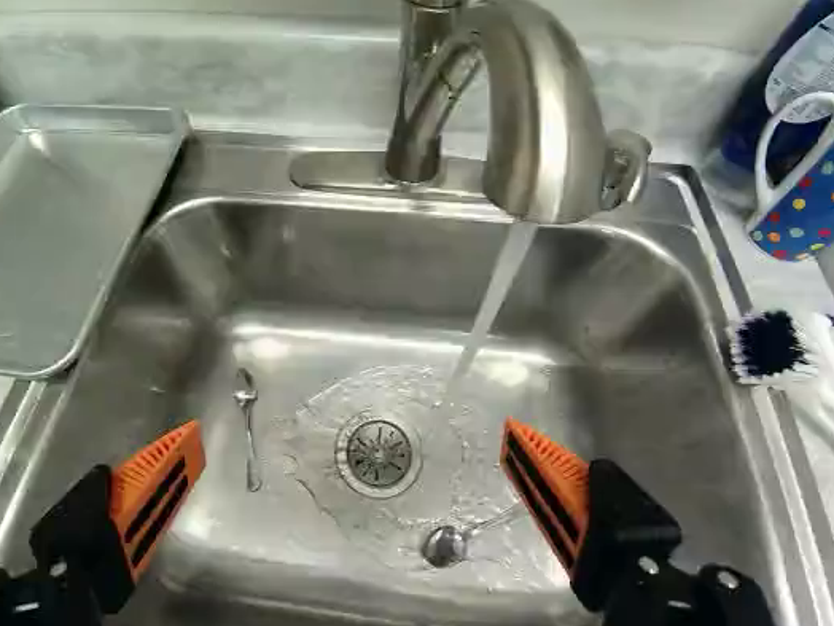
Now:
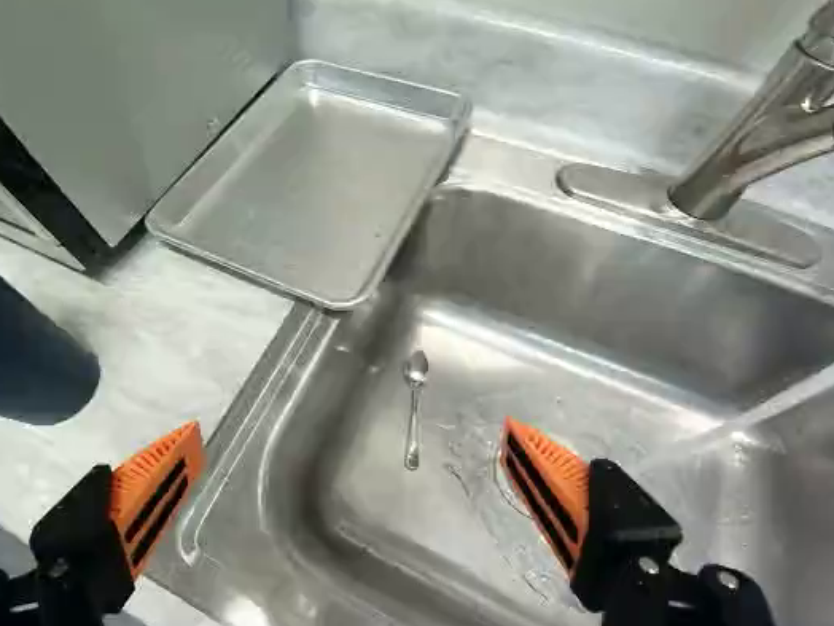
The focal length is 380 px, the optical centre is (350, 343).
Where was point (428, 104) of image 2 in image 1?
[147, 123]
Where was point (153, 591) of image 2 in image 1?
out of view
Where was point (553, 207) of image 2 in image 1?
[289, 202]
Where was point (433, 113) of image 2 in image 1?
[154, 132]
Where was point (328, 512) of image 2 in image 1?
[166, 568]
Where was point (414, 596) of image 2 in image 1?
[262, 625]
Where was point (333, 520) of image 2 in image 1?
[171, 577]
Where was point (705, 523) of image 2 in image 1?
hidden
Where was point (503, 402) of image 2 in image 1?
[335, 394]
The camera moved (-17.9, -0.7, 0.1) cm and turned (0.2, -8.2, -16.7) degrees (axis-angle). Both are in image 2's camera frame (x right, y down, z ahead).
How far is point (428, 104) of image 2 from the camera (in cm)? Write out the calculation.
Same point in image 1: (147, 123)
Lens distortion: small
Corrected for the turn = (147, 123) rotated by (-0.2, 8.2, 16.7) degrees = (278, 97)
Disparity in x = 278 − 428 = -150 px
Pixels from centre = 278 − 350 = -72 px
Depth = (focal length × move right − pixels from centre × move ahead) ÷ disparity = (380 × (-17.9) − (-72) × 0.1) ÷ (-150) = (-6802 − (-7.2)) ÷ (-150) = -6794.8 ÷ (-150) = 45.3 cm
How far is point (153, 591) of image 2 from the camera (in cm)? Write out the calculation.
Same point in image 1: out of view, so can't triangulate
Depth by eye ≈ 25.7 cm
